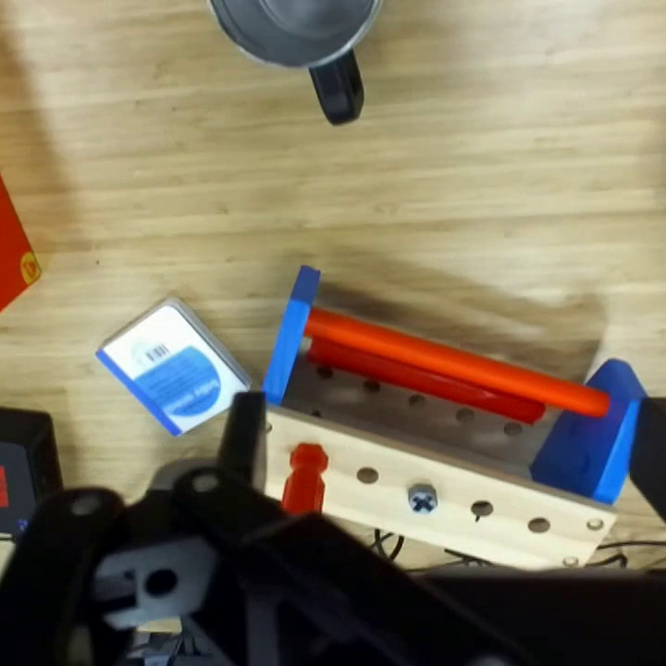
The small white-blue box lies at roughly 0.54 m from the camera.
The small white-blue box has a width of 0.10 m.
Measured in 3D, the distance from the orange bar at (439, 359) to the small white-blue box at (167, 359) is 0.22 m.
